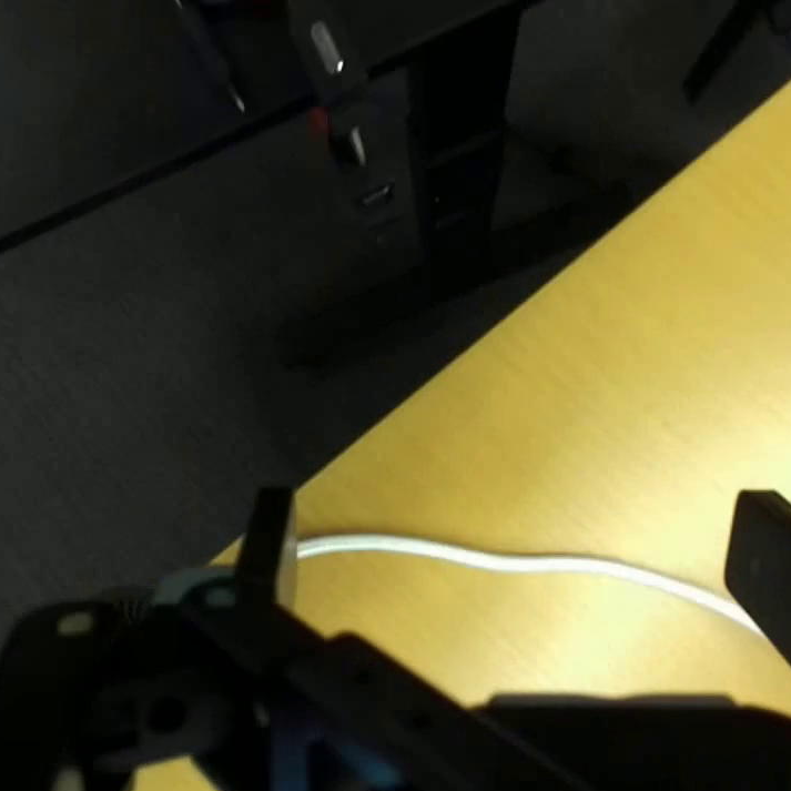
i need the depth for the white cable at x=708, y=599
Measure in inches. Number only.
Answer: 12.3
